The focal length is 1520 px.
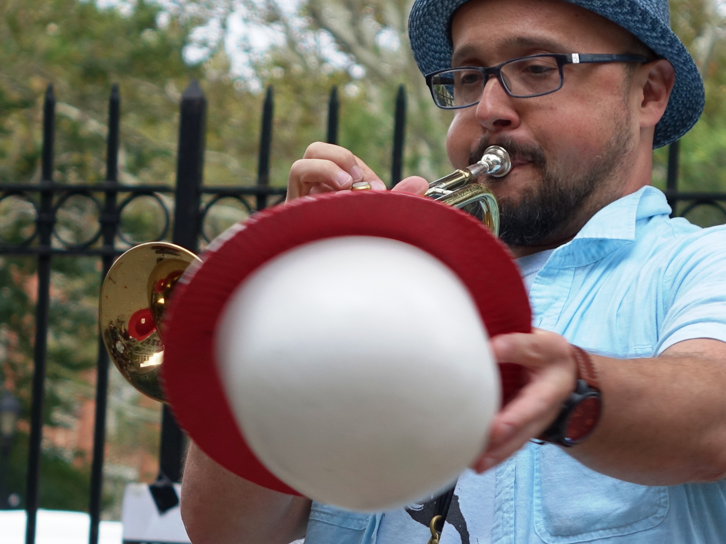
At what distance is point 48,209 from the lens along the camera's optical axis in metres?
3.97

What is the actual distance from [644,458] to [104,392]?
2.84m

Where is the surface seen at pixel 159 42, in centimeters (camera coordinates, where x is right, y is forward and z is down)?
(-216, 1618, -243)

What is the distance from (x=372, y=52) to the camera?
15.5 meters

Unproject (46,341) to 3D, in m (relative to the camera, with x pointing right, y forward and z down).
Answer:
(-0.85, 4.06, 0.19)

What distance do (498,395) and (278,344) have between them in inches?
6.3

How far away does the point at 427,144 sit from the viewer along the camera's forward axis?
1446 centimetres

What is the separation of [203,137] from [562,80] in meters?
2.35

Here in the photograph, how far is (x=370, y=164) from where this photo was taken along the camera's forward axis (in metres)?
15.0

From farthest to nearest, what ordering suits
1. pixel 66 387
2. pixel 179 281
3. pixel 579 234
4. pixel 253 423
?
pixel 66 387 > pixel 579 234 > pixel 179 281 > pixel 253 423

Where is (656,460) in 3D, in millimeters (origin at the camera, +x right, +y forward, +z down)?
(237, 1226, 153)

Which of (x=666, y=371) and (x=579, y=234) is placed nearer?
(x=666, y=371)

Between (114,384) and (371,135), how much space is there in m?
9.36

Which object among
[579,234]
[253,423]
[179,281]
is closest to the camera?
[253,423]

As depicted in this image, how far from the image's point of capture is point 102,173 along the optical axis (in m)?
16.7

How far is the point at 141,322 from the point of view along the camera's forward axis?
176 cm

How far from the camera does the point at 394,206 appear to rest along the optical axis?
1140 mm

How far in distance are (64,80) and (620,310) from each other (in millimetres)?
14642

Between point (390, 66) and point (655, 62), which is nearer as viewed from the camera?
point (655, 62)

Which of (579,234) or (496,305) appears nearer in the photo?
(496,305)

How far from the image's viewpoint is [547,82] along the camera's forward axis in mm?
1755

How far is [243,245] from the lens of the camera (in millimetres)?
1126

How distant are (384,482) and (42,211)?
120 inches
